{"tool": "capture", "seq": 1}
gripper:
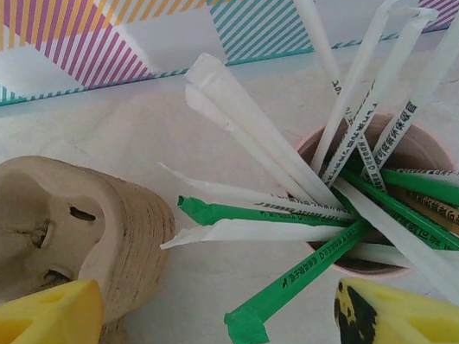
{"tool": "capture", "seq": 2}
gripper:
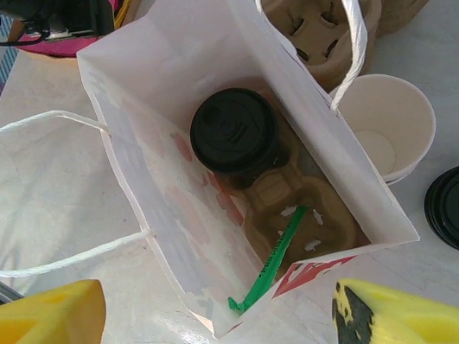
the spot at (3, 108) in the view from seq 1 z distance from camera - 16.3 in.
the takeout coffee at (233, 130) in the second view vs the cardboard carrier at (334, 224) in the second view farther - The cardboard carrier.
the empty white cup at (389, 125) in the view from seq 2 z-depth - 13.0 in.
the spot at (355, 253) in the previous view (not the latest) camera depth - 7.9 in.
